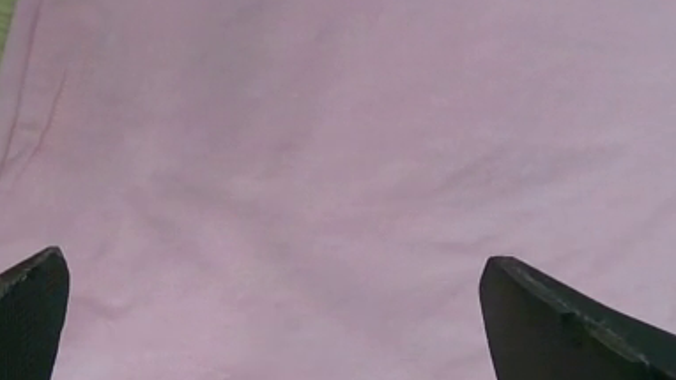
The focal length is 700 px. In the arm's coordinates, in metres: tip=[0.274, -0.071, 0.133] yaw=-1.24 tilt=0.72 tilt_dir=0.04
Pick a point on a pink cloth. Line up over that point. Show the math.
Pink cloth: at (374, 23)
Spot straight below the gripper: (202, 170)
Error right in the picture ≈ 0.069 m
Error up in the picture ≈ 0.058 m
Picture right, in the arm's axes = (cos(yaw), sin(yaw)) = (cos(-1.24), sin(-1.24)) = (0.325, -0.946)
Picture up, in the arm's axes = (-sin(yaw), cos(yaw)) = (0.946, 0.325)
Move = error right × picture right + error up × picture up = 0.069 × (0.325, -0.946) + 0.058 × (0.946, 0.325) = (0.077, -0.046) m
New position = tip + move = (0.274, -0.071) + (0.077, -0.046) = (0.351, -0.117) m
Length of the move = √(0.077² + (-0.046)²) = 0.090 m
Lined up to begin with (within 0.02 m)? 0.090 ≥ 0.02, so no
